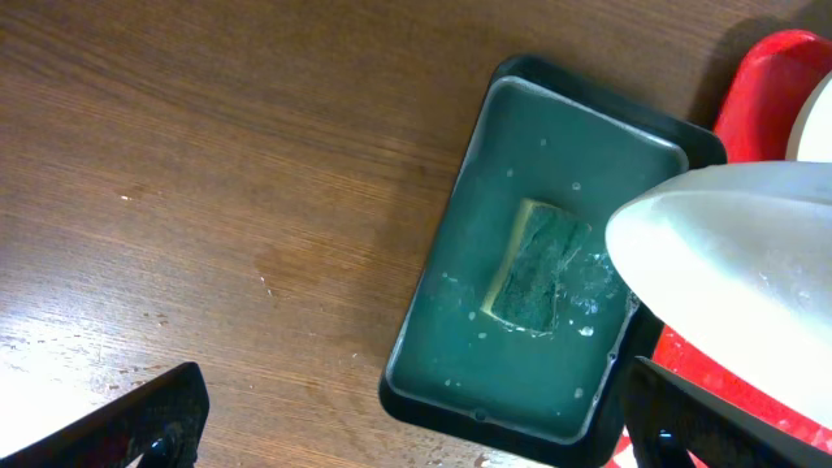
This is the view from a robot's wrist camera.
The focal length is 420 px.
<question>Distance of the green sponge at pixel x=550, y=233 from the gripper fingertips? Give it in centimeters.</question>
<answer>26.0</answer>
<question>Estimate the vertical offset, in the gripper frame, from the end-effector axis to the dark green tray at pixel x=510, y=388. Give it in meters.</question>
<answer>down: 0.189</answer>
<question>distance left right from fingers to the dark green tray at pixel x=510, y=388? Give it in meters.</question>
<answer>right: 0.075</answer>
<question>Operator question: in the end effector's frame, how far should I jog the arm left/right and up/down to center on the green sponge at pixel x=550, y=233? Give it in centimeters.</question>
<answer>right: 10.4 and down: 7.2</answer>
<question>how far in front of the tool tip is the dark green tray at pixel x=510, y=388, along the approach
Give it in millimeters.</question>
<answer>181</answer>
